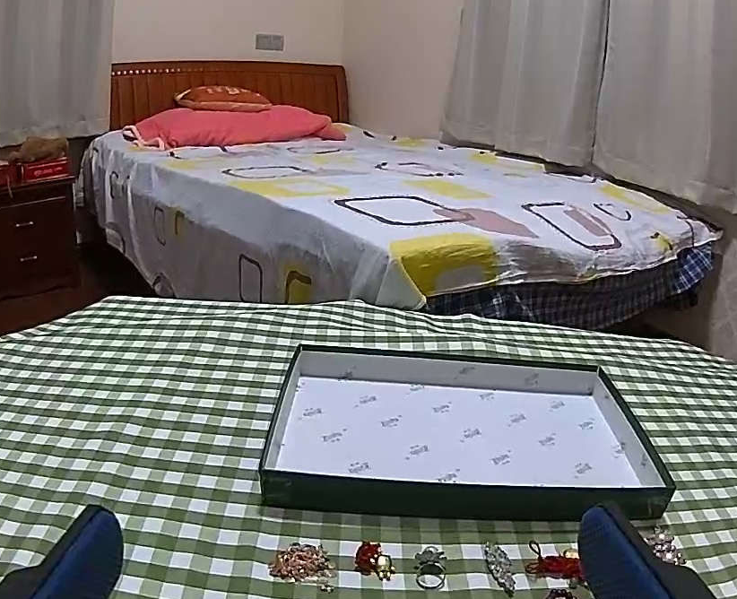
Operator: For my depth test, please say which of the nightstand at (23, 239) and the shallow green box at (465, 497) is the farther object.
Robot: The more distant is the nightstand.
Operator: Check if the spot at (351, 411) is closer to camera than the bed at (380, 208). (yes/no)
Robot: Yes.
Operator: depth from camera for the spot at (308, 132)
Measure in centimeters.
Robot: Approximately 242.4 cm.
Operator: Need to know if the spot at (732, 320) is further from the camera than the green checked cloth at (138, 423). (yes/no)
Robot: Yes.
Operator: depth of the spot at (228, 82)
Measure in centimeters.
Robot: That's 263.6 cm.
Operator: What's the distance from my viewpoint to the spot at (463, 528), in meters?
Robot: Roughly 0.379 m from the viewpoint.
